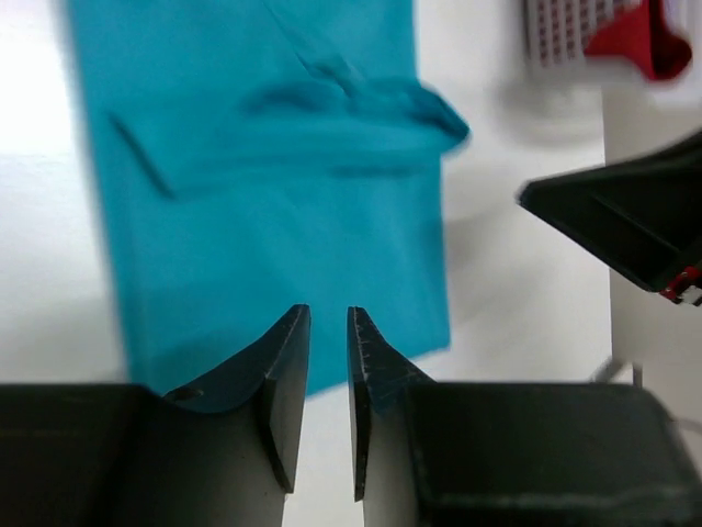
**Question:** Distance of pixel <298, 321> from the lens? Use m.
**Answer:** It's roughly 0.126 m from the lens.

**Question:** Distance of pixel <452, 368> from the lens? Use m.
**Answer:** It's roughly 0.366 m from the lens.

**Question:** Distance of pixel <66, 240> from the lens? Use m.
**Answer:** It's roughly 0.182 m from the lens.

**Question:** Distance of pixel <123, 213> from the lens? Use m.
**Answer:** It's roughly 0.196 m from the lens.

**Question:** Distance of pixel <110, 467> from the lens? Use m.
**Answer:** It's roughly 0.033 m from the lens.

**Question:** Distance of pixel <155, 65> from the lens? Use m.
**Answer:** It's roughly 0.200 m from the lens.

